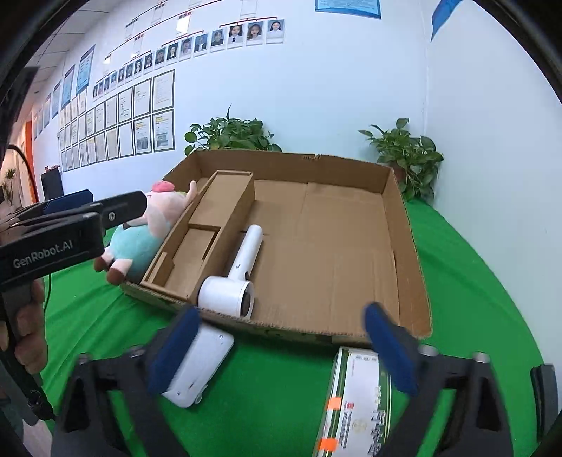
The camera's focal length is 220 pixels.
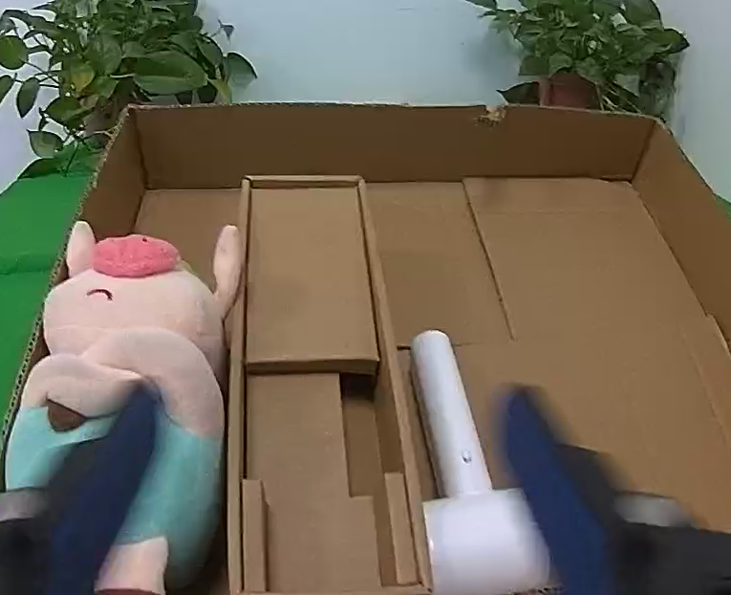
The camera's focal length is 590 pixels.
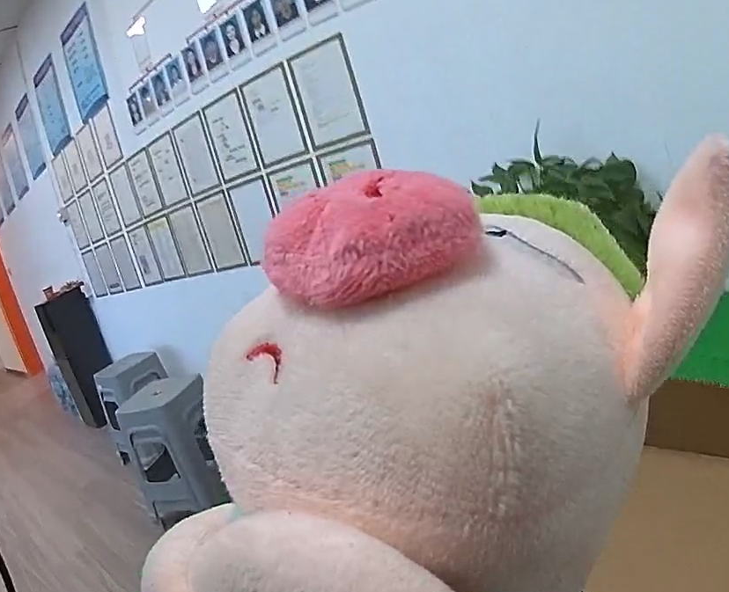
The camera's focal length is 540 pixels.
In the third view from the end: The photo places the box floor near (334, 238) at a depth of 14.1 inches.
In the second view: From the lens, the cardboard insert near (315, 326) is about 12.4 inches away.
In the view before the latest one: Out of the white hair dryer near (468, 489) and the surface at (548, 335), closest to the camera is the white hair dryer near (468, 489).
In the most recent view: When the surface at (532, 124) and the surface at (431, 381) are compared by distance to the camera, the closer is the surface at (431, 381).
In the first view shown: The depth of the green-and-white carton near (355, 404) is 5.8 inches.
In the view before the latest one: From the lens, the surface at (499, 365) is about 14.5 inches away.
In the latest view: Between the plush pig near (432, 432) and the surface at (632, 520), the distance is 17.2 inches.
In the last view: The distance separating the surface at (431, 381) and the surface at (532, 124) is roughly 50.8 inches.
